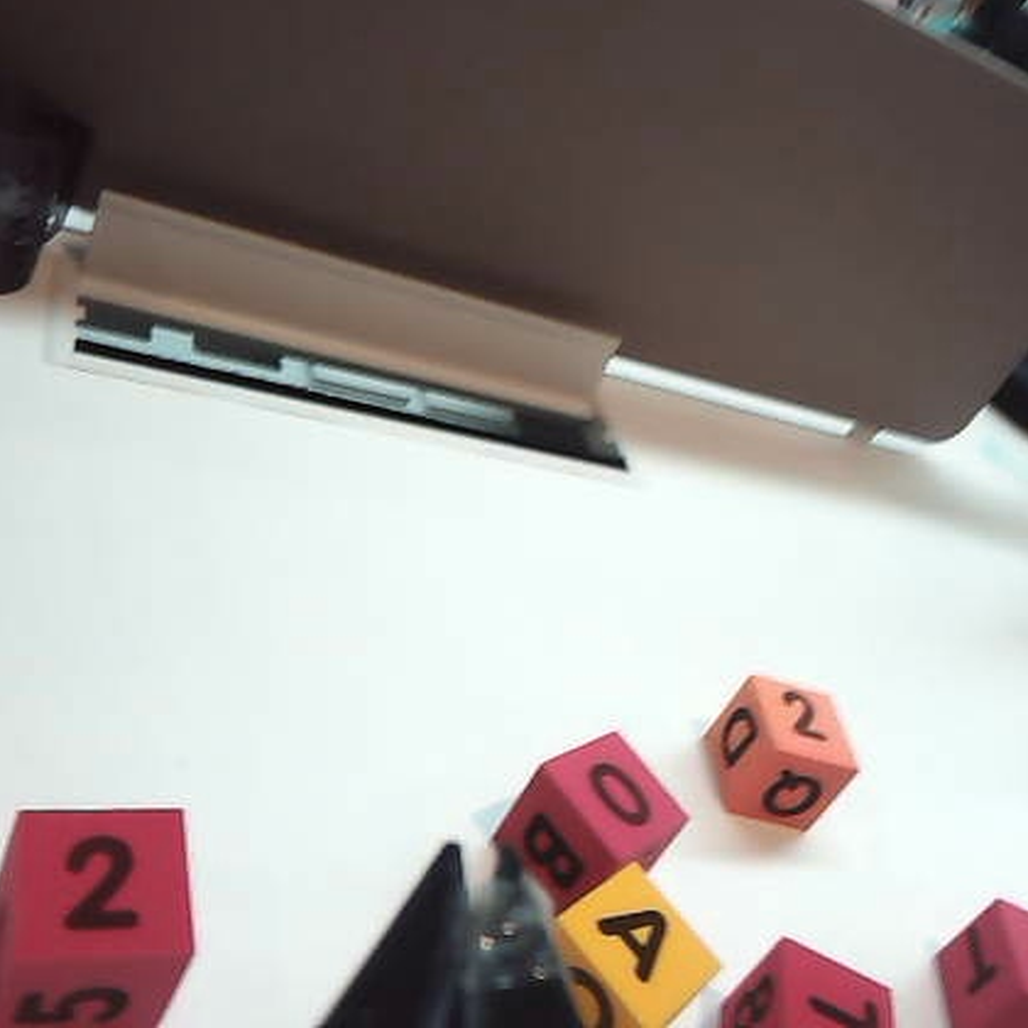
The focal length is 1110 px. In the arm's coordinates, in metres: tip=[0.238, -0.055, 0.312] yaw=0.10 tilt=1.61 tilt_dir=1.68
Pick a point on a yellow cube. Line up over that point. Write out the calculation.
Yellow cube: pixel (635, 943)
Going straight down, the gripper lands: below the image
Error right in the image: about 0.131 m
Error up in the image: about 0.215 m
Image right, in the arm's axes = (cos(yaw), sin(yaw)) = (cos(0.10), sin(0.10)) = (0.995, 0.100)
Image up, in the arm's axes = (-sin(yaw), cos(yaw)) = (-0.100, 0.995)
Move = error right * image right + error up * image up = 0.131 * (0.995, 0.100) + 0.215 * (-0.100, 0.995) = (0.109, 0.227) m
Target = tip + move = (0.238, -0.055) + (0.109, 0.227) = (0.347, 0.172) m
Distance to move = sqrt(0.109^2 + 0.227^2) = 0.252 m
Lined up before the move (within 0.02 m)? 0.252 >= 0.02, so no
